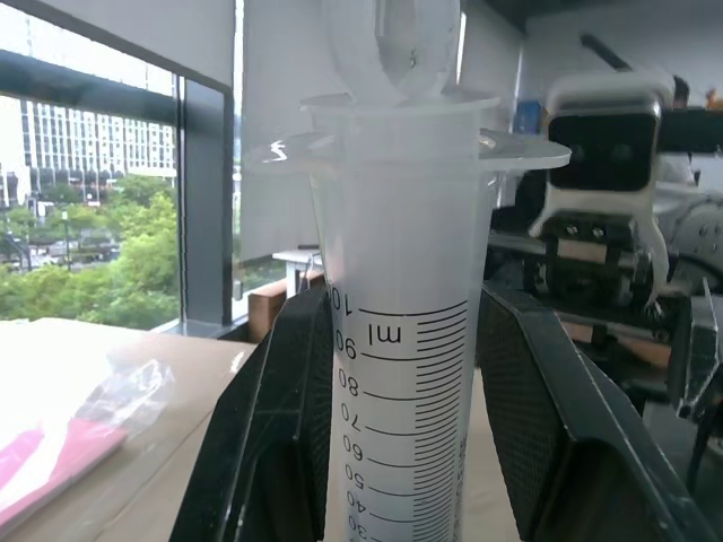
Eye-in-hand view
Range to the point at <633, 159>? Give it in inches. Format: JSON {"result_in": 6.8}
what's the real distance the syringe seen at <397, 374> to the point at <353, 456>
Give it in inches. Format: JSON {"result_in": 1.0}
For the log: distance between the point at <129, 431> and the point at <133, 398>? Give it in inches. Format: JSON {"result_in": 2.3}
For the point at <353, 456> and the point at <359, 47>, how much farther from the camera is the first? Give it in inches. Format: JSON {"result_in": 1.0}
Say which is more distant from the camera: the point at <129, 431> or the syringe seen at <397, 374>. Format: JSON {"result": "point at <129, 431>"}
